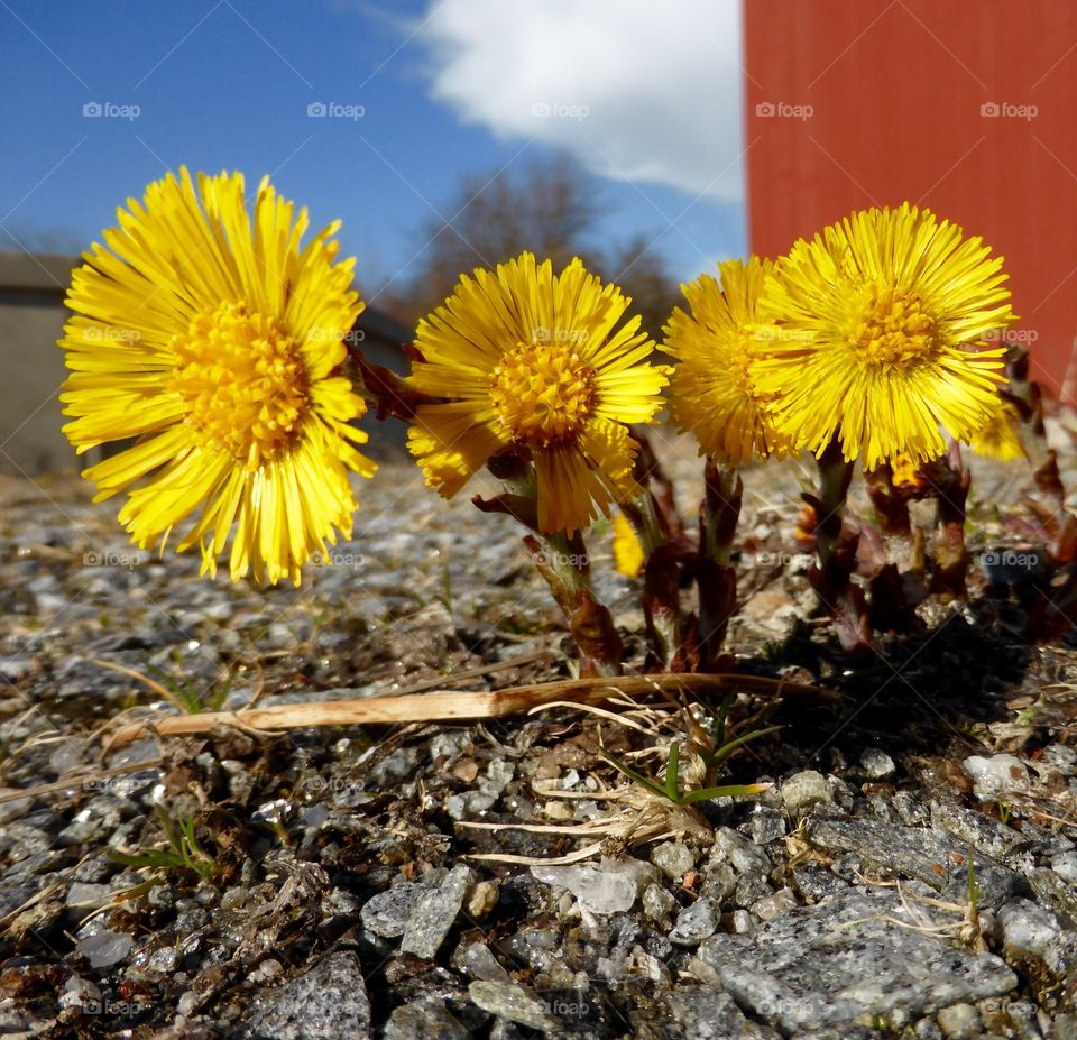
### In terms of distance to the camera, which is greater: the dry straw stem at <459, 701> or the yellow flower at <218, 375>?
the dry straw stem

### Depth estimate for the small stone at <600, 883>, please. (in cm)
12.1 cm

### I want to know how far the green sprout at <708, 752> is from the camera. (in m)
0.126 m

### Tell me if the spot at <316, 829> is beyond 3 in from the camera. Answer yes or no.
yes

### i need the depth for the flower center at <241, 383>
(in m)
0.111 m

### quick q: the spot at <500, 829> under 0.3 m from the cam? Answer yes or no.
yes

